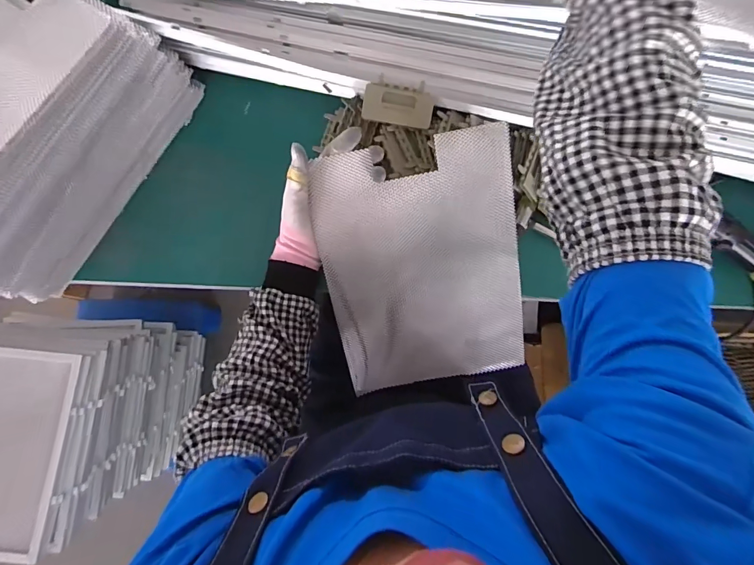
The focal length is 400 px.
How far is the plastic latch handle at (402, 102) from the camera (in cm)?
49.2
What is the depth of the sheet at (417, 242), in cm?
50.9
